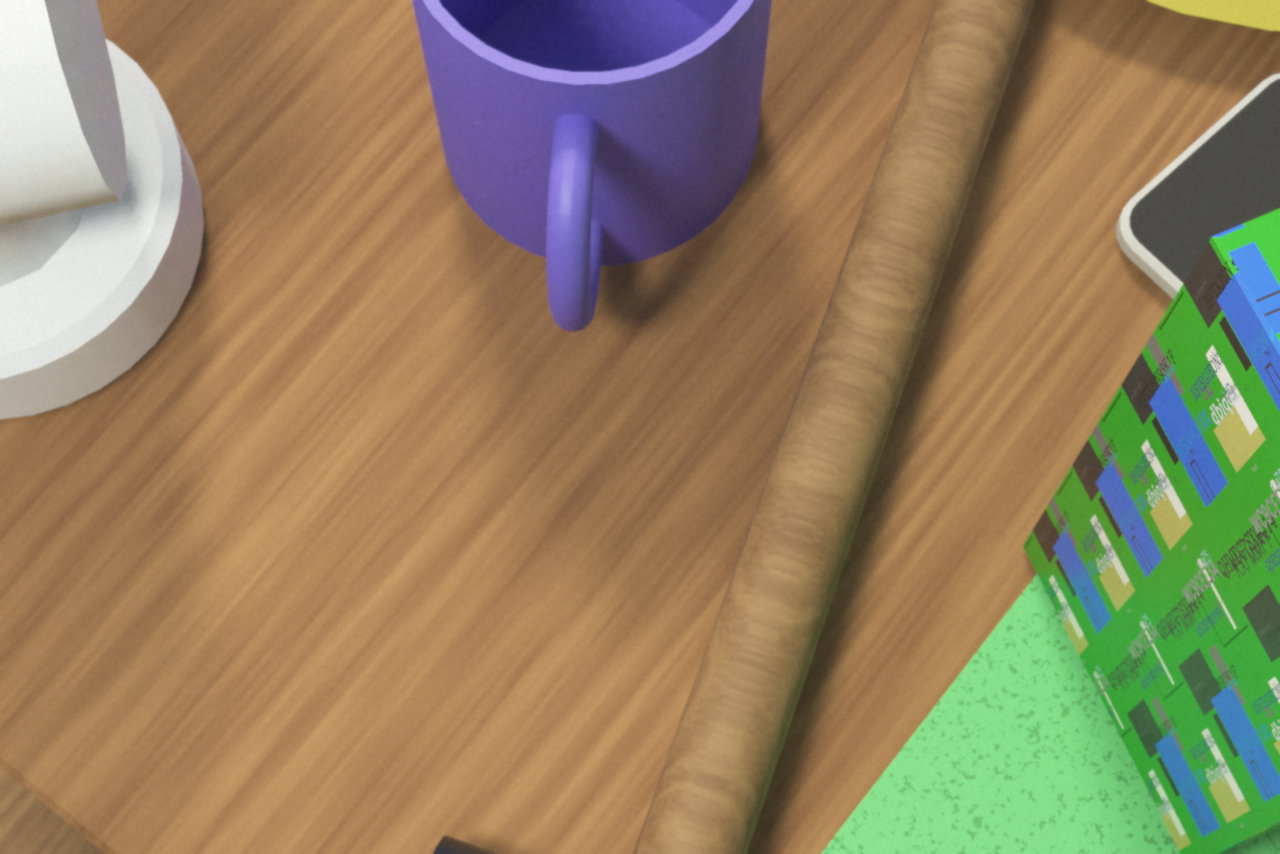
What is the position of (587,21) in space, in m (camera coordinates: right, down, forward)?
(-0.014, -0.111, 0.578)

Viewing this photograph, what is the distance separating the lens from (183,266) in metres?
0.543

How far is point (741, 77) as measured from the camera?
499mm

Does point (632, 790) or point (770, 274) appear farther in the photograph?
point (770, 274)

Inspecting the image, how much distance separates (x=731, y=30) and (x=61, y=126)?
0.479ft

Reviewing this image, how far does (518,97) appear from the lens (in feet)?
1.561

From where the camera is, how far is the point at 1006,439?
54.3 cm

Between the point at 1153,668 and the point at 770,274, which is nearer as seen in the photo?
the point at 1153,668

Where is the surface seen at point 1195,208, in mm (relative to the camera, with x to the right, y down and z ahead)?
(145, -57, 553)

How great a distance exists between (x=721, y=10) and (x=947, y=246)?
0.089m

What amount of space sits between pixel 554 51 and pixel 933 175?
11.1cm

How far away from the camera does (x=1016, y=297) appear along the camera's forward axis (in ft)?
1.822

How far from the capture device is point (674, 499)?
538 millimetres

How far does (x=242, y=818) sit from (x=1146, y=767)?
0.218 meters

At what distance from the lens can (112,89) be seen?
1.659 ft

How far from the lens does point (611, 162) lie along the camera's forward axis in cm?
50.0

